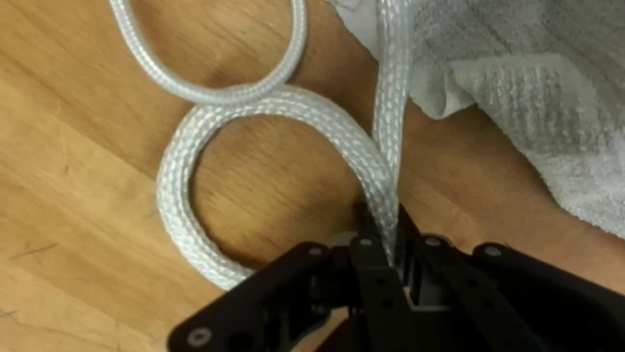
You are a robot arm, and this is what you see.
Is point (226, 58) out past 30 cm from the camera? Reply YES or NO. NO.
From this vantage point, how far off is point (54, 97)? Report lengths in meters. Its depth is about 0.159 m.
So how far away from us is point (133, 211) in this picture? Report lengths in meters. Roughly 0.174 m from the viewpoint.
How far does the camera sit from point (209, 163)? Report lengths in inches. I'd estimate 6.6 in.
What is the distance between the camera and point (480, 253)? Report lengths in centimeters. Its depth is about 12.0 cm.
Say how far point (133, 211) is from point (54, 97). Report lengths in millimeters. About 61 mm, straight-line.
